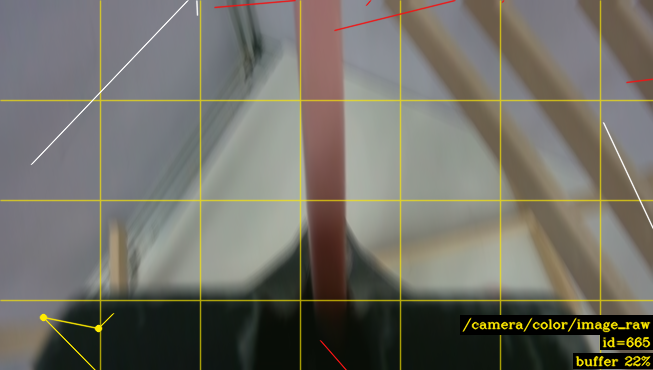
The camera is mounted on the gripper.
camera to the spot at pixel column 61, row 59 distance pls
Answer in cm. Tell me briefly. Close to 30.8cm.
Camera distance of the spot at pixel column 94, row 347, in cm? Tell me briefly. Depth: 3.1cm.
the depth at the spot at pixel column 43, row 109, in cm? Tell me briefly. Its depth is about 31.2cm.
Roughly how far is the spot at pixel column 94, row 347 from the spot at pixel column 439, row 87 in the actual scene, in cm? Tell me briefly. Looks like 54.5cm.
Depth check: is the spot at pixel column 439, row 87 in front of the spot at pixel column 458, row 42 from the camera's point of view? Nope
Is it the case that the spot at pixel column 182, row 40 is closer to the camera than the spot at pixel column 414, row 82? Yep
